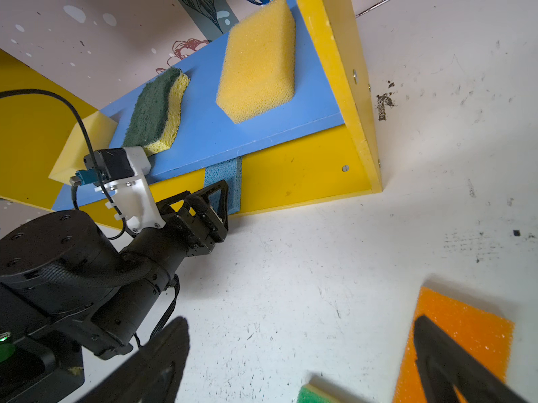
How much reach is still needed along the approach axis to get level with the light blue sponge at (236, 174), in cm? Format: JSON
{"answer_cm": 29.7}

In which lateral direction, left or right, does the light blue sponge at (236, 174) sit relative to the gripper? Format: JSON
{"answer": "left"}

